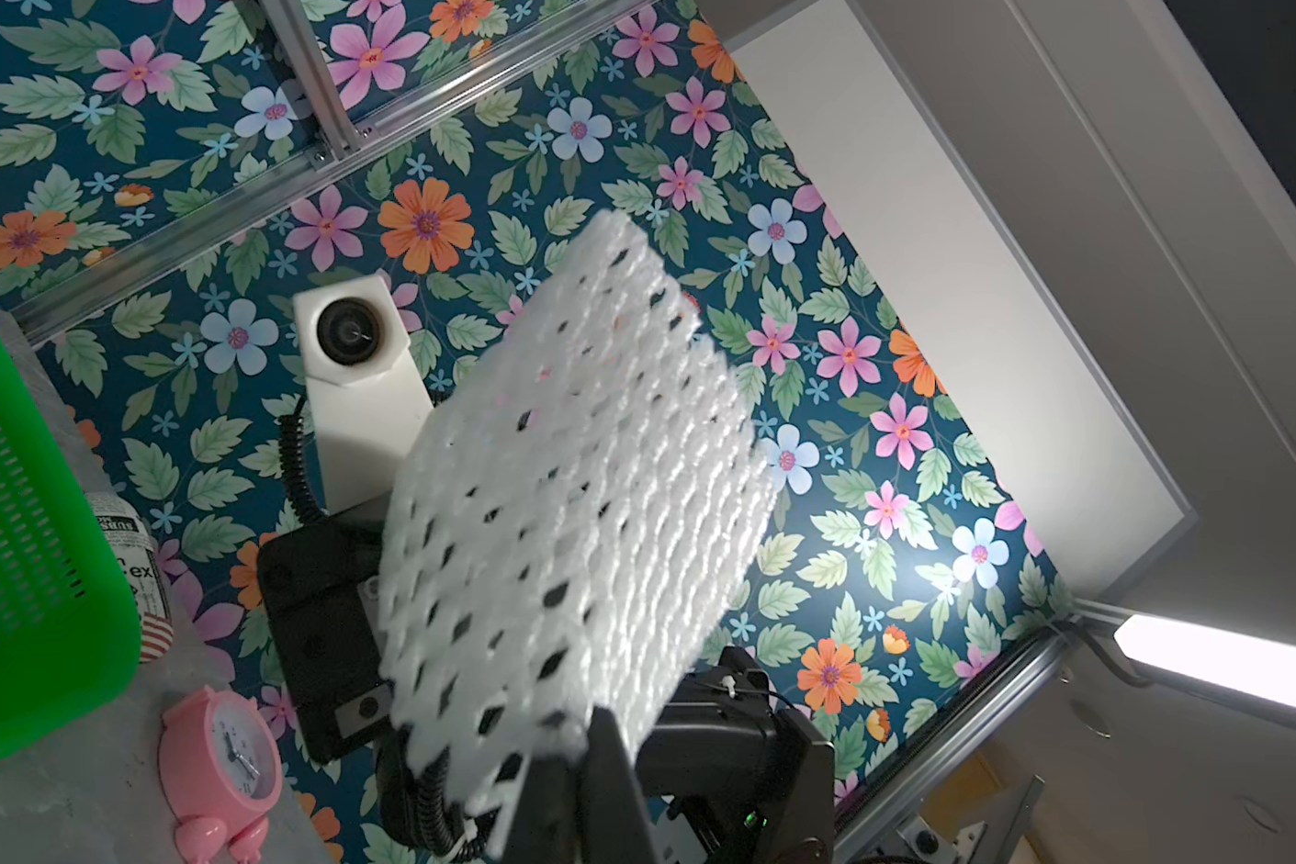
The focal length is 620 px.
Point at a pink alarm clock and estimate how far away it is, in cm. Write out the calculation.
Pixel: (225, 770)
Edges: (164, 796), (282, 769)
Span in the image = sqrt((282 - 164)**2 + (796 - 769)**2) = 121 px
True span ~ 10.4 cm
Distance = focal length * true span / span in the image = 620 * 10.4 / 121 = 53.3 cm
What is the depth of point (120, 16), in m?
0.47
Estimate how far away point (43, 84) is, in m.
0.47
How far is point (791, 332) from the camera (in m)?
0.86
